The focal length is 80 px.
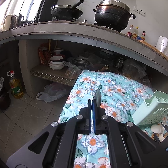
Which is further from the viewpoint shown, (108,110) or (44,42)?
(44,42)

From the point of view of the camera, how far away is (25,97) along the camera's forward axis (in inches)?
31.64

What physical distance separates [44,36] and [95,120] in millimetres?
561

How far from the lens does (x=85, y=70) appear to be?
1.760ft

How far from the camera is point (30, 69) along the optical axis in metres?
0.650

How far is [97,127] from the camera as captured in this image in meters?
0.070

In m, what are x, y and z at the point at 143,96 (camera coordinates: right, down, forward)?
(0.344, 0.076, 0.360)

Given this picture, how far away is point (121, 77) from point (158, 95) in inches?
10.89

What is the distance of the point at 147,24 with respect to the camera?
0.562m

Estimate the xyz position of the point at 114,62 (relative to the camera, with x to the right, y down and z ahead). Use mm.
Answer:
(366, -267, 888)

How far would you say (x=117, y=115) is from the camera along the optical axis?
0.246 meters

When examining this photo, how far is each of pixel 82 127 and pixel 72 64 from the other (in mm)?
610

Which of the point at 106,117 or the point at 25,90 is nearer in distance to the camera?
the point at 106,117

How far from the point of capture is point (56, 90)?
93.6cm

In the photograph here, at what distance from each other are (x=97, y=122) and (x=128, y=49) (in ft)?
1.420

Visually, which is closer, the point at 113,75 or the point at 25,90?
the point at 113,75

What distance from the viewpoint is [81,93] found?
335 millimetres
